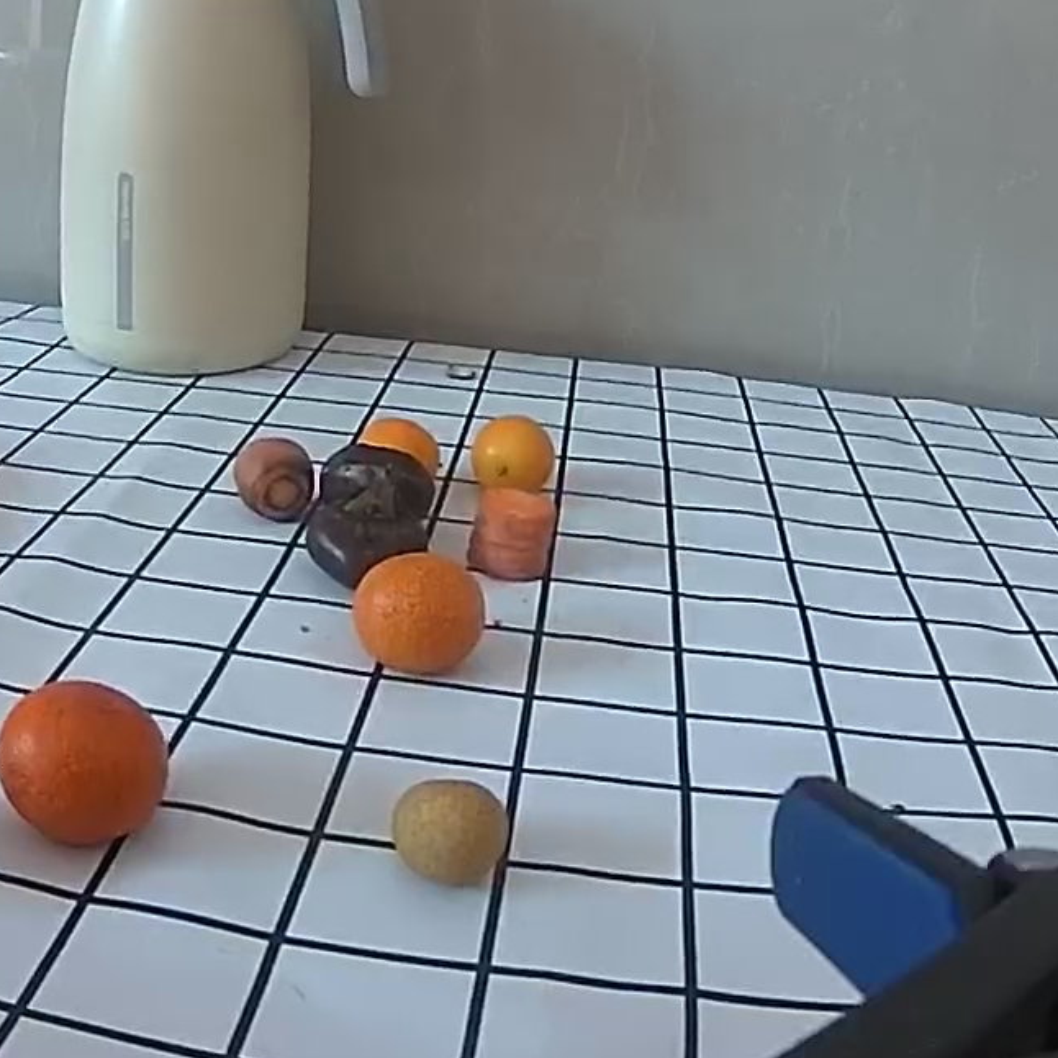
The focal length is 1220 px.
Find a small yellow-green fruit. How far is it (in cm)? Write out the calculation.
Pixel: (452, 829)
Edges: (392, 831), (506, 831)
Size in the image = 506 - 392 = 114 px
True size ≈ 2.7 cm
Depth = focal length · true size / size in the image = 1220 · 2.7 / 114 = 28.9 cm
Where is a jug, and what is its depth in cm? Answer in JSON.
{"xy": [187, 82], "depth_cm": 57.0}
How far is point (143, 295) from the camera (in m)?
0.606
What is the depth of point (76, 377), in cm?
62.5
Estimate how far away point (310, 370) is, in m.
0.647
